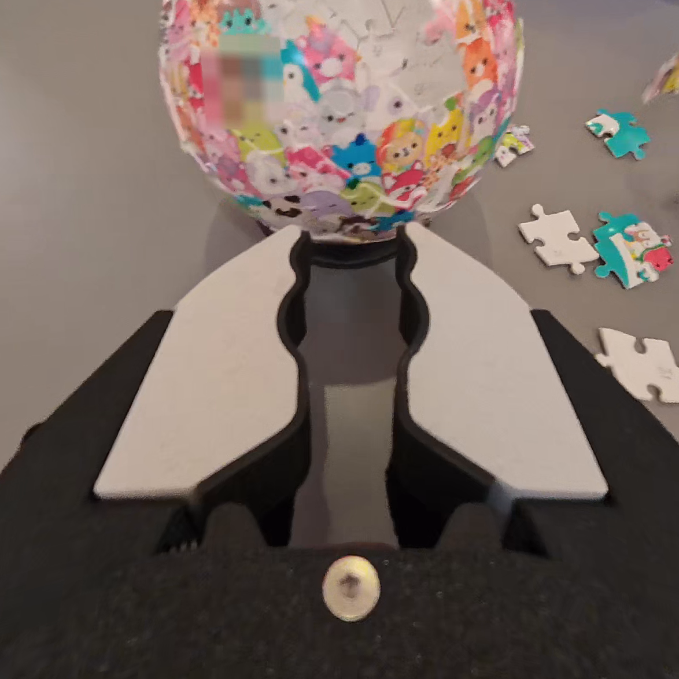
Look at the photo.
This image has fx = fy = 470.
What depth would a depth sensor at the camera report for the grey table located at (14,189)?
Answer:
229mm
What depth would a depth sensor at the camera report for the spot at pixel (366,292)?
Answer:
204mm
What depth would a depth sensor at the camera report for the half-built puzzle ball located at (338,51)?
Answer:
106mm
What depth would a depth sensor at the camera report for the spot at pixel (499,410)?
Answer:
75mm
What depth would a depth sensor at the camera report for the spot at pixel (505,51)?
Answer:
124mm
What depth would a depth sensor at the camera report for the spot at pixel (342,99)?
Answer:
113mm
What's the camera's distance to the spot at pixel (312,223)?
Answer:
150mm
